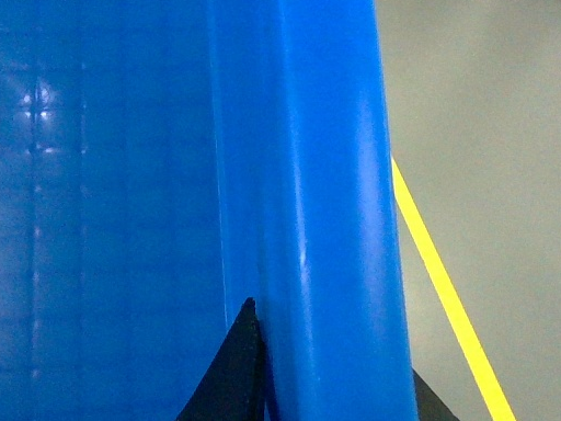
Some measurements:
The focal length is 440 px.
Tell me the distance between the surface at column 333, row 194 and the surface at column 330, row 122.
I'd say 11 millimetres.
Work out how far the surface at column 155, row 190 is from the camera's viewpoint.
It's about 213 millimetres away.
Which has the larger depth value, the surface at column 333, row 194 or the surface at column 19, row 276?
The surface at column 19, row 276.
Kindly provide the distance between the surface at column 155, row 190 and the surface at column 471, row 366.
Looks like 1115 millimetres.
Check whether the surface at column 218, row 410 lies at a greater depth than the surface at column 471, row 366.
No.
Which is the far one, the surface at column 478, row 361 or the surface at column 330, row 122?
Probably the surface at column 478, row 361.
